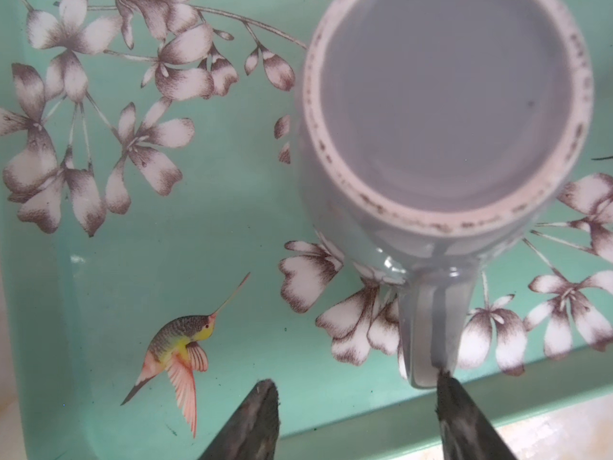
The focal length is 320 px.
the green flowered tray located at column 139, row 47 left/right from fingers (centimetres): 11.8 left
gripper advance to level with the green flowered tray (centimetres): 13.6
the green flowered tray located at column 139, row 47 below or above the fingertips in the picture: above
